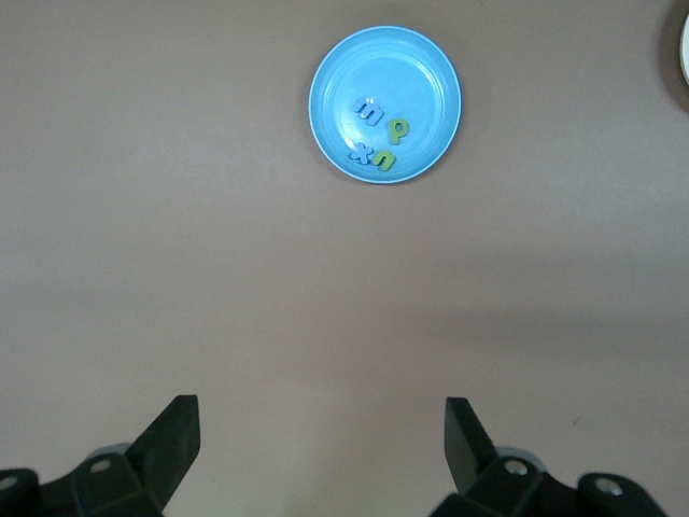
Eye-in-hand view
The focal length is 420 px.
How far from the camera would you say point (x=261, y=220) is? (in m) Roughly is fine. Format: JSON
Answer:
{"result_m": 0.60}
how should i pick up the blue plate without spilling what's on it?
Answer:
grip the rim and keep it level
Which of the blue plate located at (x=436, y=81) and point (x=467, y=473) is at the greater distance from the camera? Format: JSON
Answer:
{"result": "blue plate located at (x=436, y=81)"}
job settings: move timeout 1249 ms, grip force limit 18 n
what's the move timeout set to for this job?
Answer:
1249 ms
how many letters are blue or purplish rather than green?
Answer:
two
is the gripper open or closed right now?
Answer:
it's open
